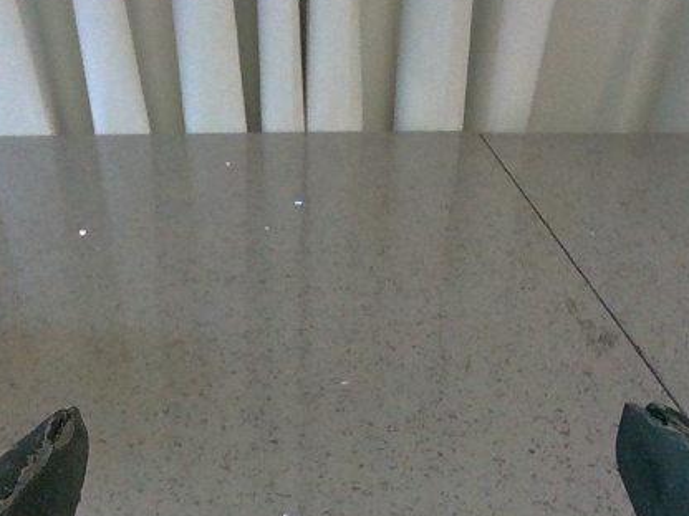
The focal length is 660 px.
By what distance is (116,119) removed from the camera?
0.709 meters

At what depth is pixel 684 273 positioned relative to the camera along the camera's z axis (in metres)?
0.471

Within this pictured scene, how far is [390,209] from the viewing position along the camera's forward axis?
0.554 meters

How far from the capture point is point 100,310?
40.6 centimetres

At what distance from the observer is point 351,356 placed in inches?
14.75

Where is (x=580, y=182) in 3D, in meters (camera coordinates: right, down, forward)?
(0.209, -0.067, 0.612)

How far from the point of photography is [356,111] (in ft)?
2.427

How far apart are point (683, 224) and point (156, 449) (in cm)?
44.0

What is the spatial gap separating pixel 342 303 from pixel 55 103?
0.482 meters

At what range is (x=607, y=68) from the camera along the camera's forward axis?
0.759 m

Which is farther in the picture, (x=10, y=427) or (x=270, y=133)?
(x=270, y=133)

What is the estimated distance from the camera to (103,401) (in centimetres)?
33.1

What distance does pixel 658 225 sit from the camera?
21.12 inches

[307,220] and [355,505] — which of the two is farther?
[307,220]

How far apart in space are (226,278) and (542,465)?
23.3 cm

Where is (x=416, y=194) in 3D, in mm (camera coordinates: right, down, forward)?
(61, -55, 579)

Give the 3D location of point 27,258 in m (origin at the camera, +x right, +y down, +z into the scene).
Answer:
(-0.232, 0.000, 0.463)

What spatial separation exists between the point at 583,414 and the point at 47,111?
629mm

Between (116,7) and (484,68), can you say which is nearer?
(116,7)

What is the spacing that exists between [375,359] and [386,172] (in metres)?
0.286

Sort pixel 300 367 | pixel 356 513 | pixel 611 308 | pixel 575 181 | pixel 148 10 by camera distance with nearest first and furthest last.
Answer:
pixel 356 513
pixel 300 367
pixel 611 308
pixel 575 181
pixel 148 10

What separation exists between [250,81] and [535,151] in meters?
0.309

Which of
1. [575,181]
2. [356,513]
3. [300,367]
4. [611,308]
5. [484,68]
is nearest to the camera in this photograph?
[356,513]
